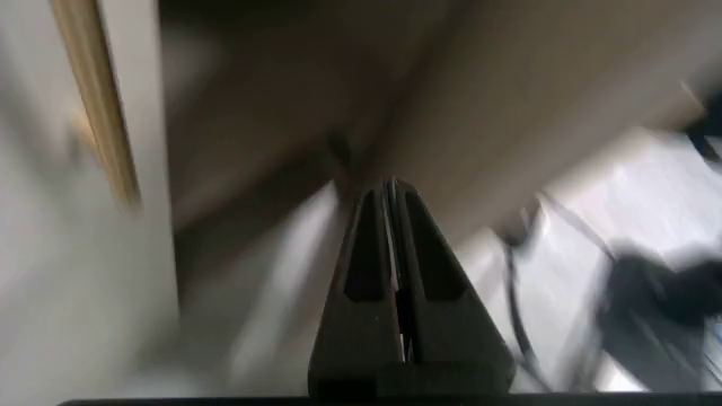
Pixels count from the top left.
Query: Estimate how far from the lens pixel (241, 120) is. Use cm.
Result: 39 cm.
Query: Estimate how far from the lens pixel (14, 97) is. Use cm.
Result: 12 cm.
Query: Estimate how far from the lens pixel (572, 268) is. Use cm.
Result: 112 cm.
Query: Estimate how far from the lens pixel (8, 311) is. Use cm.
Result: 21 cm.
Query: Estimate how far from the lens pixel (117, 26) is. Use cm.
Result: 13 cm.
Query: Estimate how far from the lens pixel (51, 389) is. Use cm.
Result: 35 cm.
